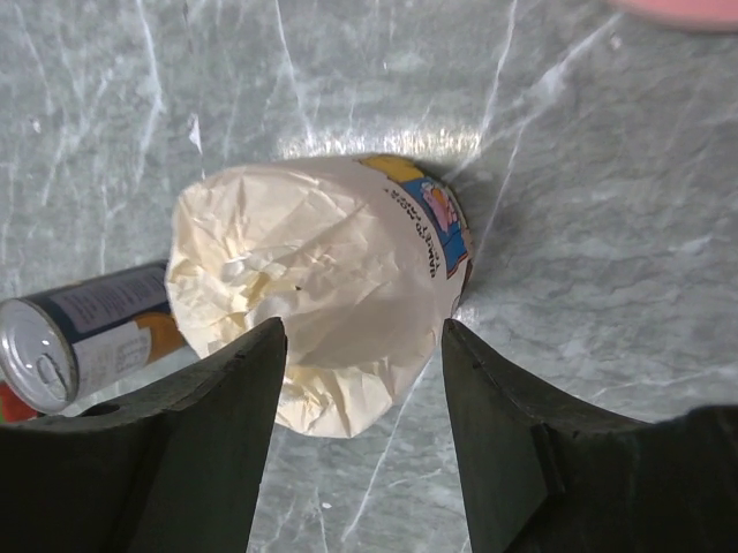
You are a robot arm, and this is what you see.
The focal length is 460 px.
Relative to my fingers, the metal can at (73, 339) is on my left.
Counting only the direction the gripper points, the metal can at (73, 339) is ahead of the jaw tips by 0.055 metres.
